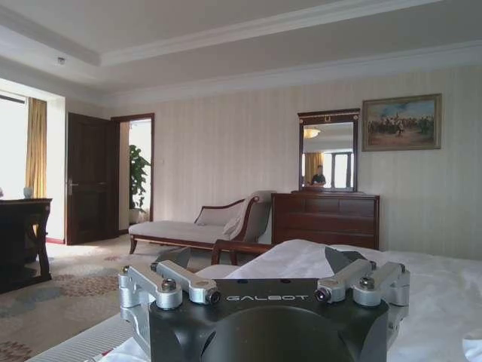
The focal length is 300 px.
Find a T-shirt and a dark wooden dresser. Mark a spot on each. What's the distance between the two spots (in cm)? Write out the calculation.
T-shirt: at (318, 179), depth ≈ 363.4 cm
Dark wooden dresser: at (325, 218), depth ≈ 318.5 cm
Gap in the image plane ≈ 43.1 cm
Depth gap = 363.4 - 318.5 = 44.9 cm
Distance = √(gap in the image plane² + depth gap²) = √(43.1² + 44.9²) = 62.2 cm
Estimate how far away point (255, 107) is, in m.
3.977
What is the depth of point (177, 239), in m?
3.589
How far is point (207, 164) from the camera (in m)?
4.252
